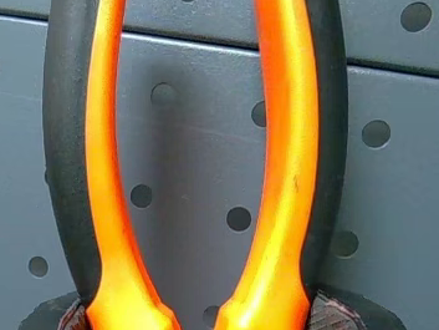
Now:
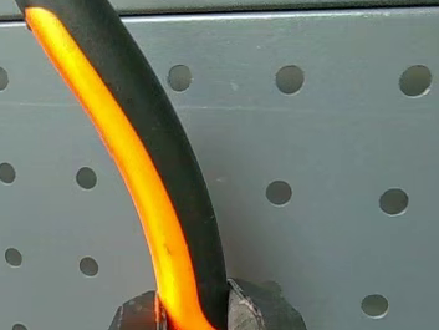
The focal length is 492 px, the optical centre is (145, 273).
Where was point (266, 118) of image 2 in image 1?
[236, 147]
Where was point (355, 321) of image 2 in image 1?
out of view
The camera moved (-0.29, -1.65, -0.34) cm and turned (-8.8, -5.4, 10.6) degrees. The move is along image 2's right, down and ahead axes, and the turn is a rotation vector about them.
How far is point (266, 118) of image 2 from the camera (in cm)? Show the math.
Match in image 1: (236, 147)
Lens distortion: small
Without the rotation = (236, 147) rotated by (8.8, 5.4, -10.6) degrees = (257, 39)
Parallax in y = 39 - 118 = -79 px
Pixels from centre = 39 - 273 = -234 px
Depth = (focal length * move down - pixels from centre * move ahead) / parallax = (492 * (-1.65) - (-234) * (-0.34)) / (-79) = (-811.8 - 79.56) / (-79) = -891.36 / (-79) = 11.3 cm
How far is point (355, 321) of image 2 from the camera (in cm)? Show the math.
Match in image 1: out of view, so can't triangulate
Depth ~ 12.3 cm
